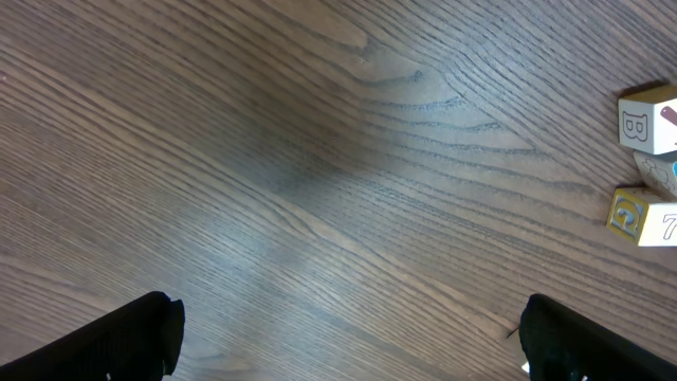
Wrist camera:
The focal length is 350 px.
[INFO] tip-to-cube @ <647, 109> offset: right by 175 mm; up by 29 mm; forward by 123 mm
